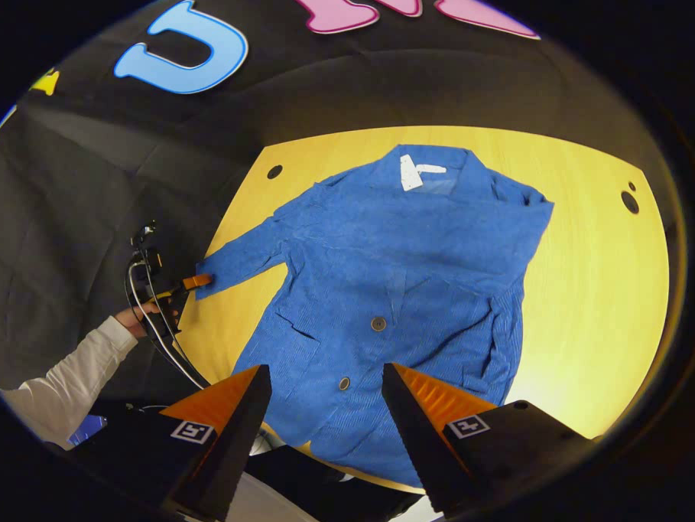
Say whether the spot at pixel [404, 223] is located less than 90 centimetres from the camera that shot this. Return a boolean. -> True
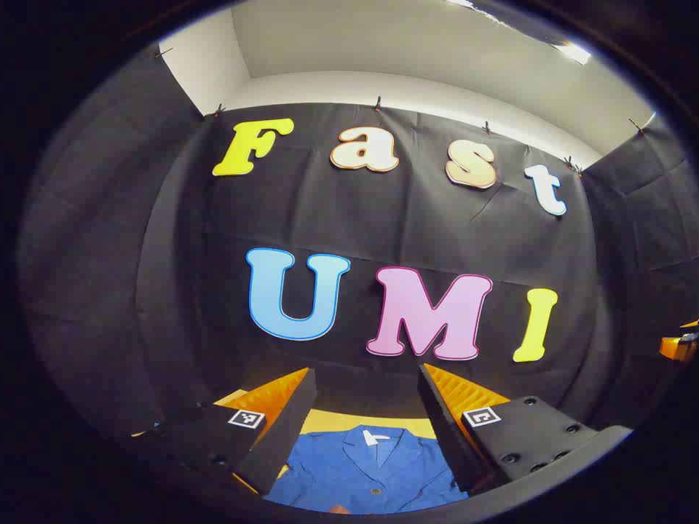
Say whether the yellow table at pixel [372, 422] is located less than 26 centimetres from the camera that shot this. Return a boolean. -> False
